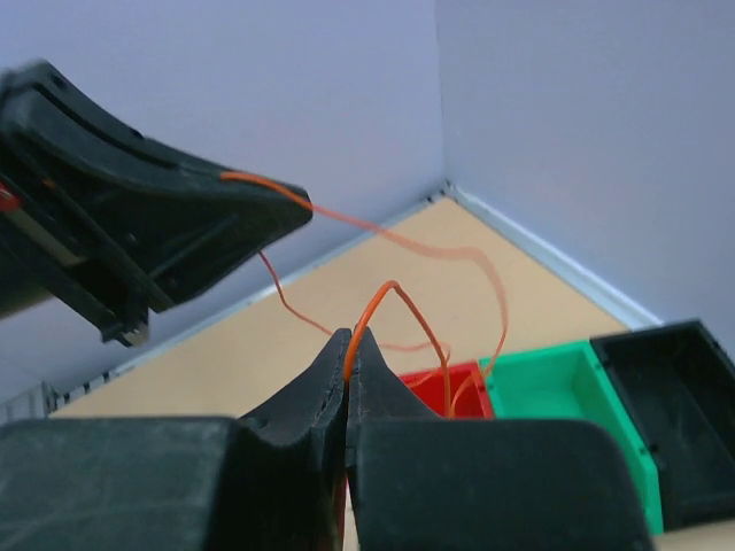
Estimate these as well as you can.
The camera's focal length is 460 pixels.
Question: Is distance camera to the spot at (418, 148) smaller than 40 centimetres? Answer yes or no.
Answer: no

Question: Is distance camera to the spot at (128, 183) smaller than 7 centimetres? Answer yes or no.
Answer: no

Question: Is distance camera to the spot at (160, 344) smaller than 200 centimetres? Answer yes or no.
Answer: yes

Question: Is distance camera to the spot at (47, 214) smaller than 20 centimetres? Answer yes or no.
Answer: yes

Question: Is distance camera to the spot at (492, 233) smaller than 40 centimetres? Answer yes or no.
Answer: no

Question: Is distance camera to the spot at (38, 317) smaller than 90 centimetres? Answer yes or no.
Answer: yes

